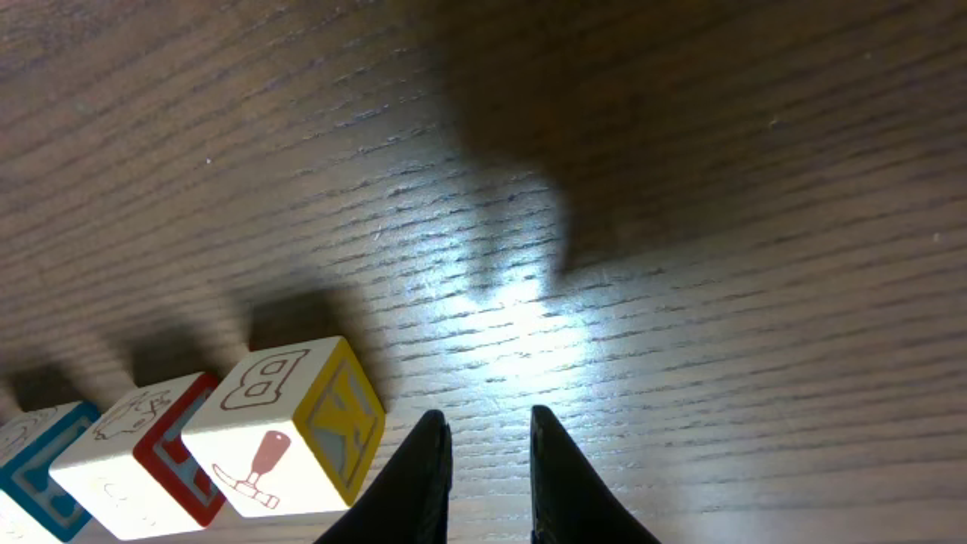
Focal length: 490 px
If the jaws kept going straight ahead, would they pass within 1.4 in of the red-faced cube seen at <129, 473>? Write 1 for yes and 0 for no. 0
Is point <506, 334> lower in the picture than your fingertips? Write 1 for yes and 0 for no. 0.
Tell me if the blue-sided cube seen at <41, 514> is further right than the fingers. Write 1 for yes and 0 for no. 0
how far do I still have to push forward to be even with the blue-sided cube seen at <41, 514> 0.022 m.
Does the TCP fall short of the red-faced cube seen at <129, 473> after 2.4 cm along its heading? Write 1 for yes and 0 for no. 0
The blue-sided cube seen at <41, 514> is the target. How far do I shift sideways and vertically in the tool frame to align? Left: 0.122 m, down: 0.047 m.
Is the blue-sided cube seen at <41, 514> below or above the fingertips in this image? Below.
